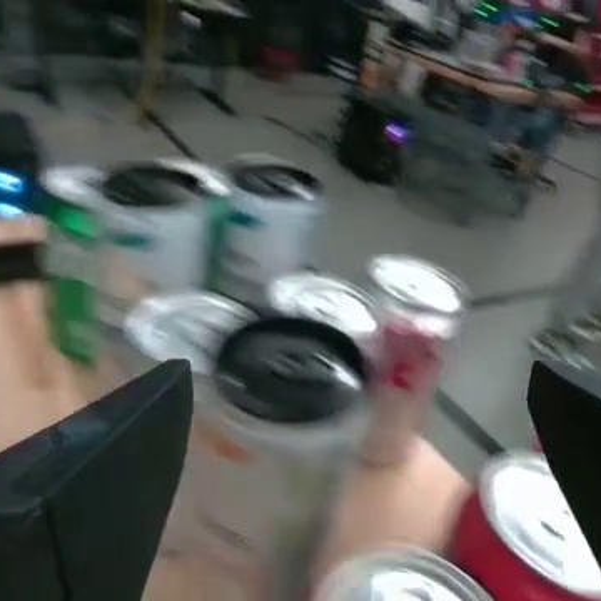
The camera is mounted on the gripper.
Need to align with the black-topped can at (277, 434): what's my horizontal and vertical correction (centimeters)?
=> Translate 2.4 cm left and 3.5 cm down.
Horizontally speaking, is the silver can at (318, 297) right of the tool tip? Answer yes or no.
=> no
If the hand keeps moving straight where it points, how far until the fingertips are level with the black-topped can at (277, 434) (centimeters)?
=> Approx. 3.4 cm.
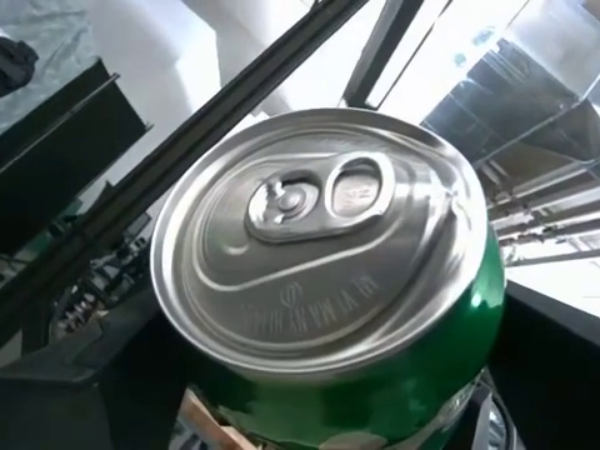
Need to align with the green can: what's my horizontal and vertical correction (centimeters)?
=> Translate 0.6 cm left and 2.1 cm up.
